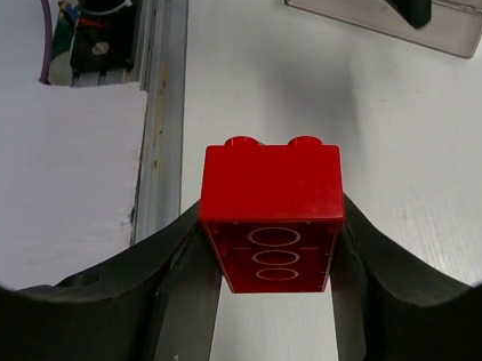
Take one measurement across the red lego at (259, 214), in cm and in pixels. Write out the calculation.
Real span ≈ 3.2 cm
Edges: (199, 214), (344, 214)
Apparent span = 344 - 199 = 145 px
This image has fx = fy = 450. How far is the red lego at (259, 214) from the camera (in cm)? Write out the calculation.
Depth = focal length * real span / apparent span = 450 * 3.2 / 145 = 9.9 cm
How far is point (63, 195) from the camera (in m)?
0.416
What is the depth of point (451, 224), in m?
0.382
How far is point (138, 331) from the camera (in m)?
0.066
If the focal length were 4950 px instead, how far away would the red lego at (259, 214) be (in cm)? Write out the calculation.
Depth = focal length * real span / apparent span = 4950 * 3.2 / 145 = 109.2 cm
